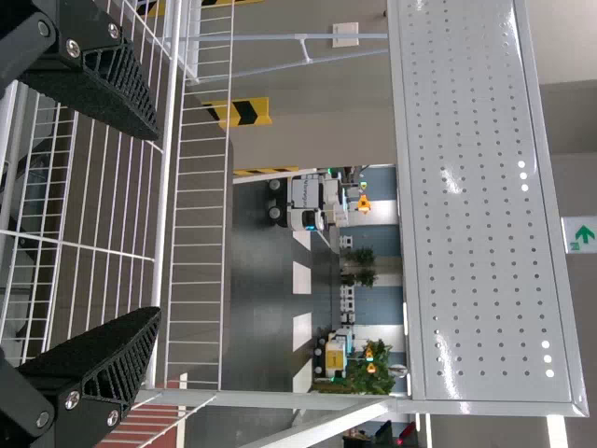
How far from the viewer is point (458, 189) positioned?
0.481 metres

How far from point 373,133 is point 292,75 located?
1.698 ft

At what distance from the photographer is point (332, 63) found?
1679mm

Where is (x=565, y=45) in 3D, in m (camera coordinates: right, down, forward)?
(1.076, -0.725, 1.491)

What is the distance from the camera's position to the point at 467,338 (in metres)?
0.444

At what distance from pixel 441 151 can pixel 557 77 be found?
54.64 inches

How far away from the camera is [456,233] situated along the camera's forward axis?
470mm

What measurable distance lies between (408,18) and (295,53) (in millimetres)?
1299

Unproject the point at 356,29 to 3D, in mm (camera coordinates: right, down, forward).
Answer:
(249, -889, 1684)

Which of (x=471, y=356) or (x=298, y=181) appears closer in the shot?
(x=471, y=356)

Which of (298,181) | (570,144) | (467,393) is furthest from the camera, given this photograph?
(298,181)

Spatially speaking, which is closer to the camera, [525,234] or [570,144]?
[525,234]

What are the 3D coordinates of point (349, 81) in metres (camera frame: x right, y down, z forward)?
(0.210, -0.632, 1.650)

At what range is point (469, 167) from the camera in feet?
1.593

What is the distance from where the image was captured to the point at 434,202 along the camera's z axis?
482mm

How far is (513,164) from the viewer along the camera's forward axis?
0.479 metres

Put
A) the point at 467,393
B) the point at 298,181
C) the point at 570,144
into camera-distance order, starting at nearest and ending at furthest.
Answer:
the point at 467,393 < the point at 570,144 < the point at 298,181

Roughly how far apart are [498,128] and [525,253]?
170 mm

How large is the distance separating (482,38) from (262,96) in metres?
1.325

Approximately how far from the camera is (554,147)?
81.43 inches

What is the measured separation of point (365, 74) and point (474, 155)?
1286mm

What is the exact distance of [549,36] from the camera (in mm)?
1509

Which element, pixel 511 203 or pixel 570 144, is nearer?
pixel 511 203
